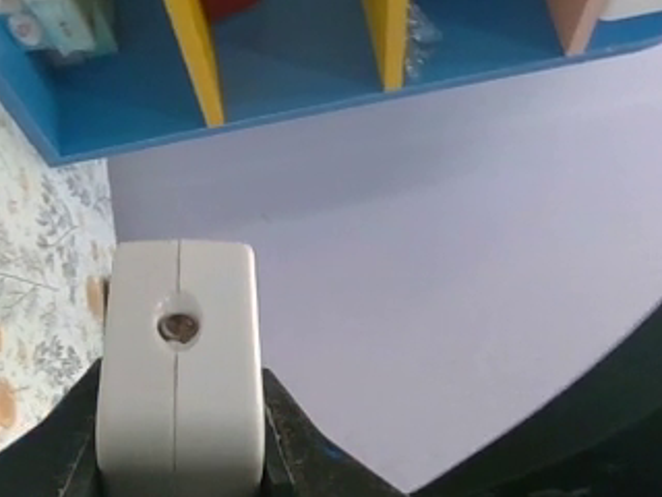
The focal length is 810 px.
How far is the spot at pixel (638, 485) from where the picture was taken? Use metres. Roughly 0.19m.
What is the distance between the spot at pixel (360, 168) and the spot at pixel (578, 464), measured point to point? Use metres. Best guess: 0.71m.
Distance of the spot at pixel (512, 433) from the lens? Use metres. Depth: 0.20m.
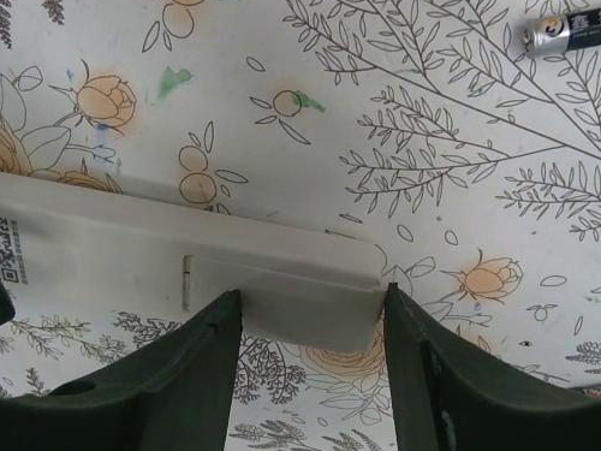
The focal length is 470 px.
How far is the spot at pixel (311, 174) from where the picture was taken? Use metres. Roughly 0.15m.
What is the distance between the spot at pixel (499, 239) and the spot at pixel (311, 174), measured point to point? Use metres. Best guess: 0.07m.
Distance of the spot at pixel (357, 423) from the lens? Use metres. Depth: 0.20m.
